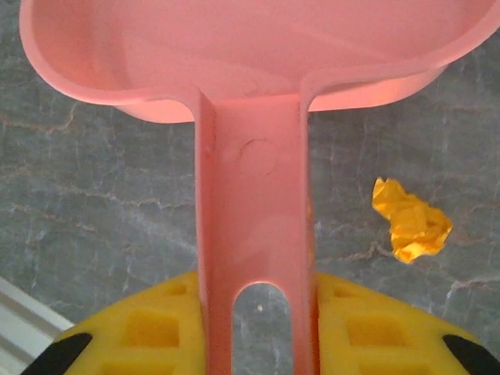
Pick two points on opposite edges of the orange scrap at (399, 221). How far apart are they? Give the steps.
Physical size ≈ 4.2 cm
Opposite edges: (373, 203), (441, 249)
Size in pixels = √((441 - 373)² + (249 - 203)²) = 82 px
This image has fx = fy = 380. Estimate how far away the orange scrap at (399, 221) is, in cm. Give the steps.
Distance from the camera = focal length × physical size / size in pixels = 380 × 4.2 / 82 = 19.5 cm
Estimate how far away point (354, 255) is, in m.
0.223
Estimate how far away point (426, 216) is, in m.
0.202
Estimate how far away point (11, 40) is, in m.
0.289
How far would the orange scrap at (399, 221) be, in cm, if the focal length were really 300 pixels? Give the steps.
Distance from the camera = focal length × physical size / size in pixels = 300 × 4.2 / 82 = 15.4 cm
